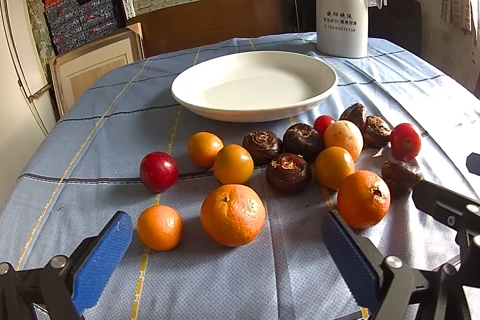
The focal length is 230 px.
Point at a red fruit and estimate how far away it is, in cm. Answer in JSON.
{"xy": [159, 170], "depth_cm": 21.5}
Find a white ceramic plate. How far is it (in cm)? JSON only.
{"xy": [255, 85], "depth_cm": 37.1}
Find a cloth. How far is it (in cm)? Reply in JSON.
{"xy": [267, 311], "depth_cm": 12.1}
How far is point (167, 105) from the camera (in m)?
0.373
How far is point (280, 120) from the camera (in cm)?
28.9
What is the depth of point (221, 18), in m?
1.106
